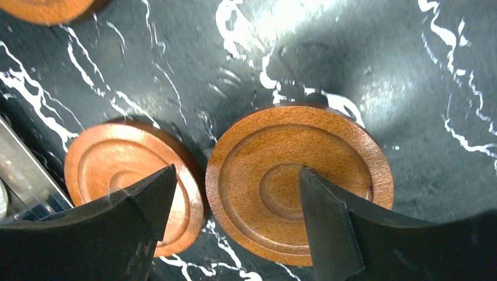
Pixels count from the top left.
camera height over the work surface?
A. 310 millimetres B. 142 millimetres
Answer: B
